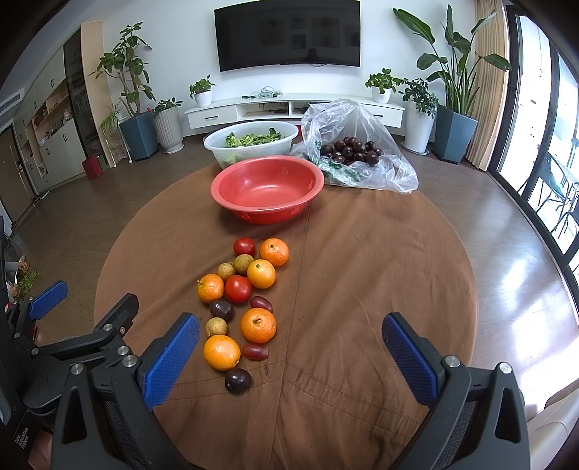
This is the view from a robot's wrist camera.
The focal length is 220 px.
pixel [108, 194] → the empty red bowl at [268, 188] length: 2087 millimeters
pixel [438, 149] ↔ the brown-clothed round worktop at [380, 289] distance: 2238 millimeters
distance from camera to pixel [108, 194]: 1561 millimeters
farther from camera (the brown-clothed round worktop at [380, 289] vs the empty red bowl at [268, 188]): The empty red bowl
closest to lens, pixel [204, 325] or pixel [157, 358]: Pixel [157, 358]
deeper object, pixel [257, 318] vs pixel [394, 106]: Pixel [394, 106]
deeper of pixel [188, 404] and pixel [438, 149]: Pixel [438, 149]
